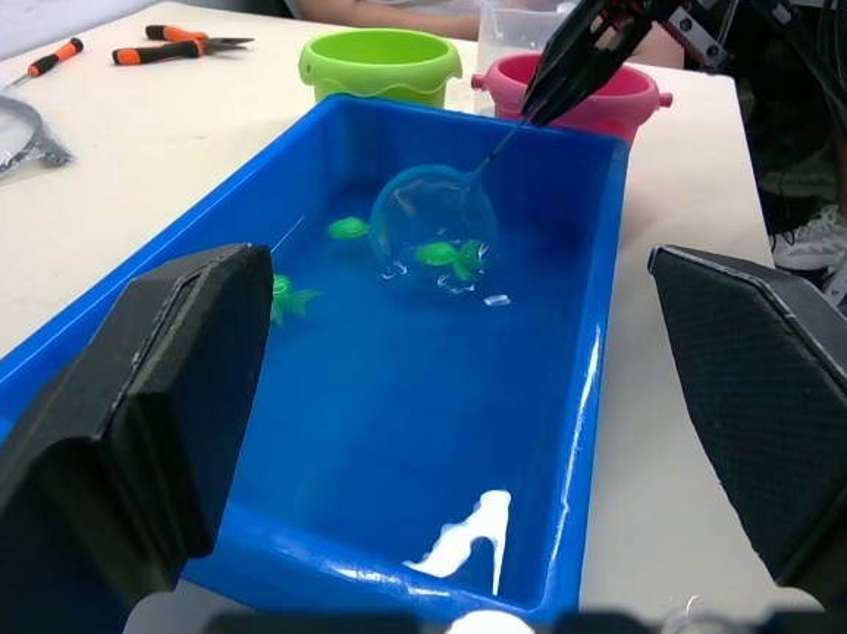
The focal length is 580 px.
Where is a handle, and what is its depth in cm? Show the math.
Location: (137, 55)
Opposite edges: (114, 58), (203, 48)
Size in pixels = sqrt((203 - 114)^2 + (58 - 48)^2) = 90 px
Actual size: about 9.4 cm
Distance from the camera = focal length * actual size / size in pixels = 580 * 9.4 / 90 = 60.6 cm
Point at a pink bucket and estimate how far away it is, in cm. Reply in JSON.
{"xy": [630, 99], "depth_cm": 28.5}
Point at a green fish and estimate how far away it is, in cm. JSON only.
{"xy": [286, 300], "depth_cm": 31.0}
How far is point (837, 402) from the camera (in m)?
0.06
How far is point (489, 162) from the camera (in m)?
0.34
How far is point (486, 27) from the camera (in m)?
0.47
